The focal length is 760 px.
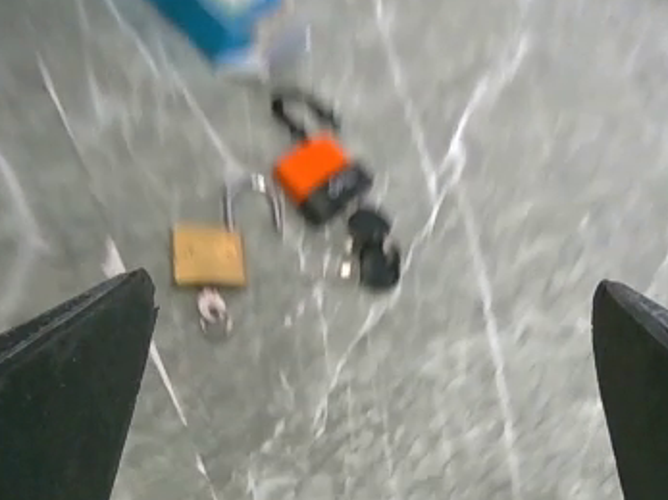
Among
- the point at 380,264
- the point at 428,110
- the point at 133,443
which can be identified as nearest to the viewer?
the point at 133,443

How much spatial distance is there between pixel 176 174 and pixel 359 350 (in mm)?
139

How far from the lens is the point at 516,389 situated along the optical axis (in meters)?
0.434

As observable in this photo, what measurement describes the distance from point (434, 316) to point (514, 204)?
11.0cm

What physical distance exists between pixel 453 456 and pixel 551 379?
0.280 ft

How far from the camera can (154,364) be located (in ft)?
1.217

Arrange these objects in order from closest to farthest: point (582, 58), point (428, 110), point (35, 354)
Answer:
point (35, 354), point (428, 110), point (582, 58)

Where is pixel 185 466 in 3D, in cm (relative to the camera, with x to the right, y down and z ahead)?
(-6.7, 9.8, 35.6)

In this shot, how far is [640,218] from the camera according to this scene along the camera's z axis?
0.534m

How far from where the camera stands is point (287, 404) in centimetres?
38.4

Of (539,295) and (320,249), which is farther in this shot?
(539,295)

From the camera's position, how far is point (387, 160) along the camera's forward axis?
475 mm

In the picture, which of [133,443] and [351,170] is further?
[351,170]

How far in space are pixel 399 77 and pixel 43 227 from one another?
0.823 ft

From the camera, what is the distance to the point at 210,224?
41.4 centimetres

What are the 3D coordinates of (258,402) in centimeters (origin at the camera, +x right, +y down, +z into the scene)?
(-3.6, 7.5, 38.1)

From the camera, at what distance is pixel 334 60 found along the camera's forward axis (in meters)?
0.497

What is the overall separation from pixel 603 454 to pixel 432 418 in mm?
112

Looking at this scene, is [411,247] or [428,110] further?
[428,110]

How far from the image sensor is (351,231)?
428mm

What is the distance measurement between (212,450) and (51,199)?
14.9cm

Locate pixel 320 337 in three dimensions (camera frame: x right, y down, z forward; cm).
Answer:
(-0.6, 4.6, 40.6)

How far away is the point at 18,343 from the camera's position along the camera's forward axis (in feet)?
0.361
